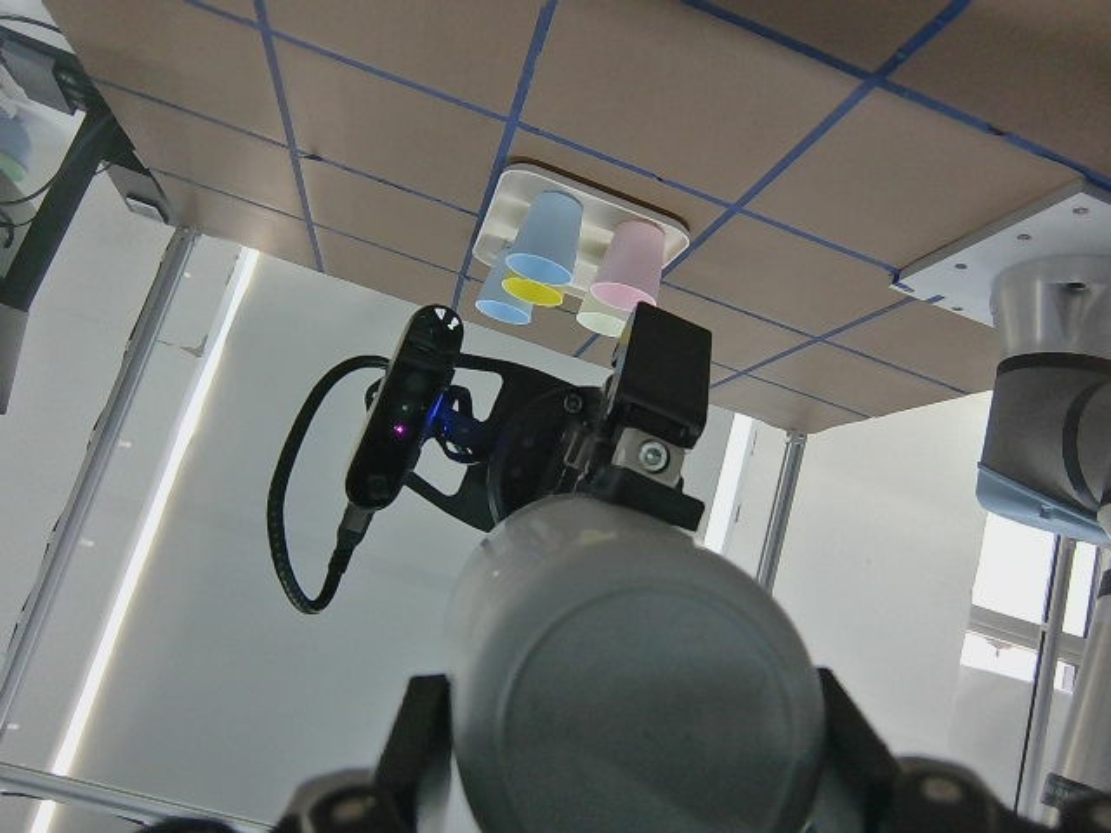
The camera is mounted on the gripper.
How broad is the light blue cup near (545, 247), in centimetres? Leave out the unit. 6.4
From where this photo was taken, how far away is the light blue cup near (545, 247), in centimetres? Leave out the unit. 85.9
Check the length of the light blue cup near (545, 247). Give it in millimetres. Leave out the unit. 100
